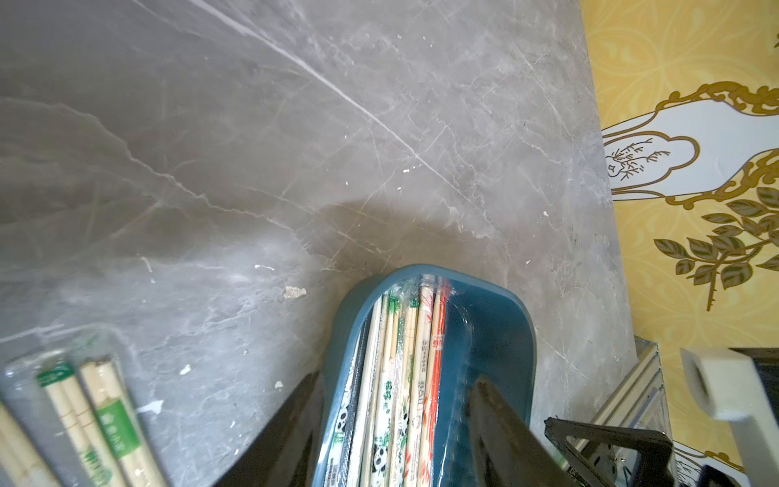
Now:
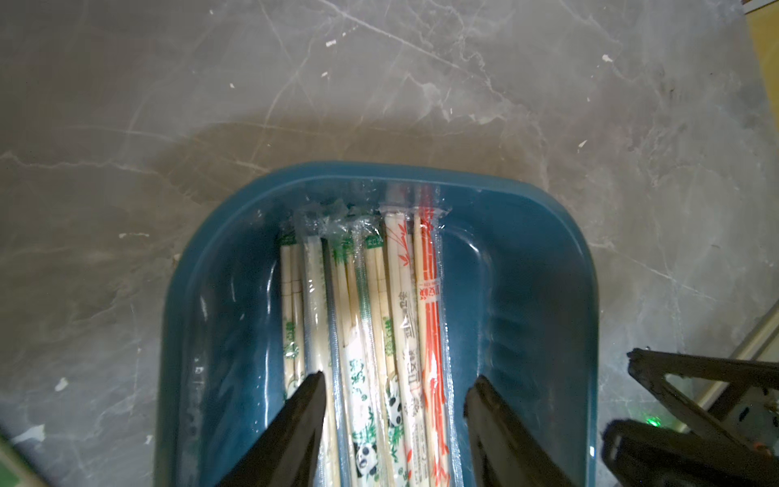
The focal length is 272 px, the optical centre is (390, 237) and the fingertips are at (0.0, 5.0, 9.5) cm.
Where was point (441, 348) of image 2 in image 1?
[437, 382]
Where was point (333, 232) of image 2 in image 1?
[391, 292]
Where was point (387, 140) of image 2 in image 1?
[425, 237]
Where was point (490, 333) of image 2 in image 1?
[465, 378]
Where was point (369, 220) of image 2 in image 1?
[413, 289]
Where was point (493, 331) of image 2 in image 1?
[467, 377]
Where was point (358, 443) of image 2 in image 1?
[378, 445]
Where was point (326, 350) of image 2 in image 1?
[371, 373]
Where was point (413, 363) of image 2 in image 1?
[422, 390]
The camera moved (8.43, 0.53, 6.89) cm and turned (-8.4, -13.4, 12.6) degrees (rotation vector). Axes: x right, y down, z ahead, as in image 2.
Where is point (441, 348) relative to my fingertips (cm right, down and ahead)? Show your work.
Same point in image 1: (437, 382)
Lens distortion: small
Without the rotation = (437, 382) rotated by (8.4, 13.4, -12.6) degrees = (529, 323)
Parallax in x = 529 - 441 = 88 px
Pixels from centre = 529 - 390 = 139 px
Depth = (focal length × move right - pixels from centre × move ahead) / parallax = (272 × 8.43 - 139 × 6.89) / 88 = (2292.96 - 957.71) / 88 = 1335.25 / 88 = 15.2 cm
Right of the camera ≈ 2.8 cm
Down from the camera ≈ 5.8 cm
From the fingertips = (right, down, depth) - fingertips = (2.8, 5.8, 15.2) - (0.0, 5.0, 9.5) = (2.8, 0.8, 5.7) cm
Between the fingers? no
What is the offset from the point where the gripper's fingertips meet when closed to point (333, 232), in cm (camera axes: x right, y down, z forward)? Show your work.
Same point in image 1: (391, 292)
Lens distortion: small
Without the rotation = (391, 292) rotated by (8.4, 13.4, -12.6) degrees = (463, 244)
Parallax in x = 463 - 333 = 130 px
Pixels from centre = 463 - 390 = 73 px
Depth = (focal length × move right - pixels from centre × move ahead) / parallax = (272 × 8.43 - 73 × 6.89) / 130 = (2292.96 - 502.97) / 130 = 1789.99 / 130 = 13.8 cm
Right of the camera = (x - centre x) × depth / focal length = (333 - 390) × 13.8 / 272 = -2.9 cm
Down from the camera = (y - centre y) × depth / focal length = (232 - 237) × 13.8 / 272 = -0.3 cm
From the fingertips = (right, down, depth) - fingertips = (-2.9, -0.3, 13.8) - (0.0, 5.0, 9.5) = (-2.9, -5.3, 4.3) cm
Between the fingers? no
